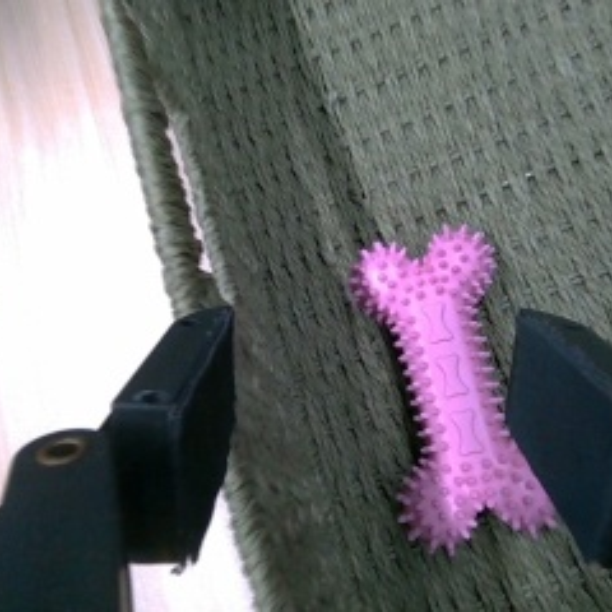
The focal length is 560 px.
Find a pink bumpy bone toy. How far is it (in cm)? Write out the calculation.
Location: (419, 294)
Opposite edges: (416, 261), (477, 514)
Apparent size = √((477 - 416)² + (514 - 261)²) = 260 px
Real size ≈ 9.3 cm
Distance from the camera = focal length × real size / apparent size = 560 × 9.3 / 260 = 20.0 cm
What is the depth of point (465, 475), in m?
0.192
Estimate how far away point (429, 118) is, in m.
0.261
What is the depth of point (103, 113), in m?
0.298
